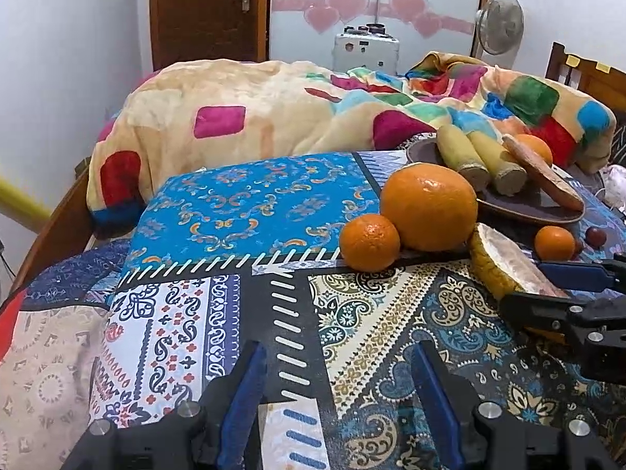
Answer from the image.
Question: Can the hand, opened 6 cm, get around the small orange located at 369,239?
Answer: yes

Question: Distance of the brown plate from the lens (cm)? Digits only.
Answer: 27.1

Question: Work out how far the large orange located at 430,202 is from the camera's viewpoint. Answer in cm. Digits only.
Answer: 18.3

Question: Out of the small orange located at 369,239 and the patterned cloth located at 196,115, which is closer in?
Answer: small orange

